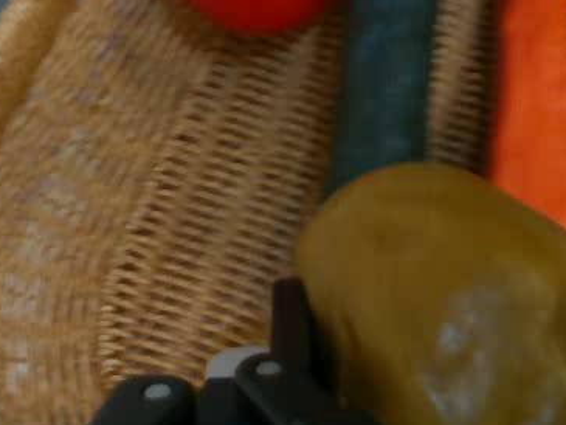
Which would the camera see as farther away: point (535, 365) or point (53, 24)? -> point (53, 24)
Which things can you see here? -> A rounded brownish-yellow object, a dark green strip-like object, a red rounded object, an orange object, a woven tan surface and black gripper parts.
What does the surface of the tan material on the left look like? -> It has a woven texture with rows of small dark gaps.
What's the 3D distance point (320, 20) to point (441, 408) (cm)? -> about 26.9 centimeters
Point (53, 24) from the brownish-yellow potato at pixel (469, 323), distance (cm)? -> about 25.4 centimeters
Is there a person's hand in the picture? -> No, there isn't.
